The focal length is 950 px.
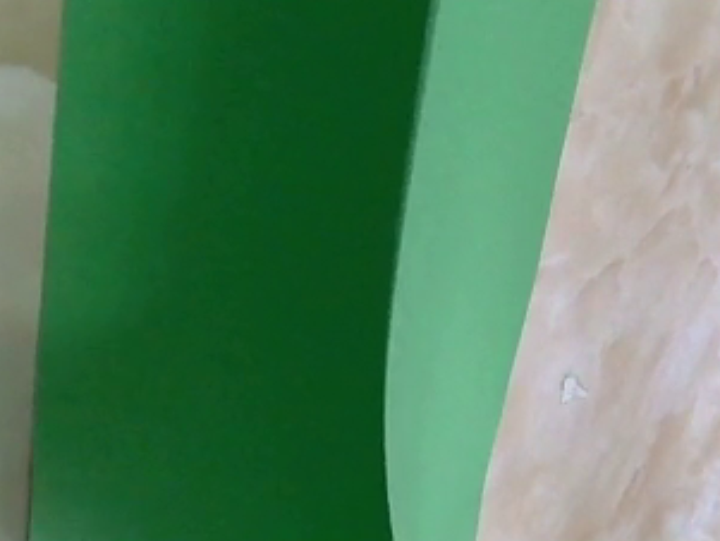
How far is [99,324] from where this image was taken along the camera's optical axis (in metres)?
0.09

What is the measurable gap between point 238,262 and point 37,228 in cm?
2.2

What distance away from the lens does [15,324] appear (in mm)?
95

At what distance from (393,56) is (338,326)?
0.02 metres

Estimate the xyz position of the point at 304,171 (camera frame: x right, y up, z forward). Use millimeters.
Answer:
(-5, 9, 83)

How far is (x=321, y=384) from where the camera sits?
3.43 inches

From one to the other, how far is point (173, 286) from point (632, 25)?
118 mm

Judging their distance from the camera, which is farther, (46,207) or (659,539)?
(659,539)

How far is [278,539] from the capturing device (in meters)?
0.09

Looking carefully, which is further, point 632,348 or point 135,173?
point 632,348

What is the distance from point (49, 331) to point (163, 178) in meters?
0.02

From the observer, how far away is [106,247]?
3.55 inches

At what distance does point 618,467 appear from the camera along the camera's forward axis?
0.834ft

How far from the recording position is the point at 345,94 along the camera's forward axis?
8.1 cm

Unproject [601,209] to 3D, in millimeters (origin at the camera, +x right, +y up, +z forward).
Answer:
(49, 12, 191)

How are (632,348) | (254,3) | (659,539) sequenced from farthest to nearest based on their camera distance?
(659,539), (632,348), (254,3)

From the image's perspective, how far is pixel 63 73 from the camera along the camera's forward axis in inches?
3.48

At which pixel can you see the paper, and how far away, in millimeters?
[252,185], 85 millimeters
